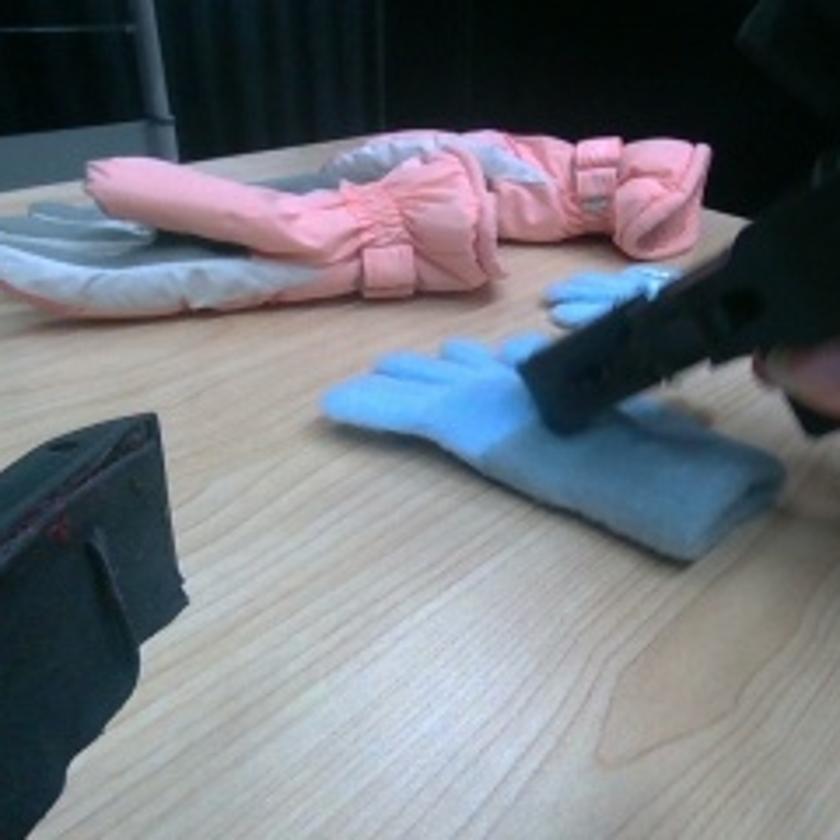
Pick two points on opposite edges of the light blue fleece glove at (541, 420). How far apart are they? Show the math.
True span ≈ 13.0 cm
Opposite edges: (386, 357), (759, 510)
Apparent span = √((759 − 386)² + (510 − 357)²) = 403 px
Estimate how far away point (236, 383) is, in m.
0.268
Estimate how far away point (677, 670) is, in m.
0.168
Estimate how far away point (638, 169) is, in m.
0.382
